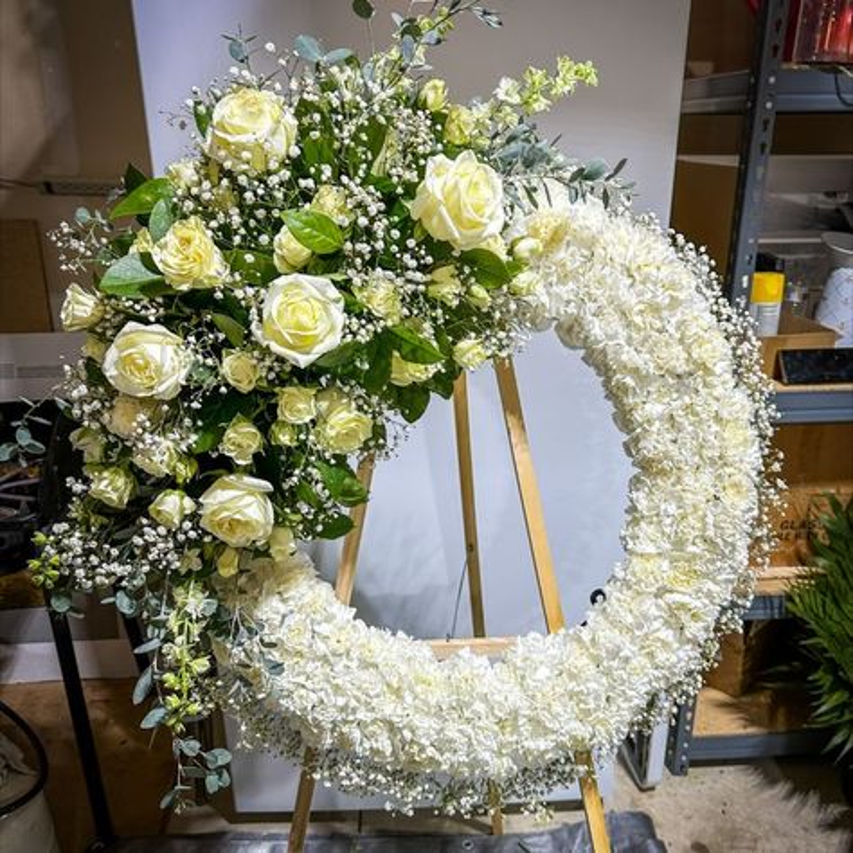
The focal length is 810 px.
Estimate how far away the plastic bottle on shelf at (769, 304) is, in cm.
160.7
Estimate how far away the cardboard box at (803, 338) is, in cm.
163.0
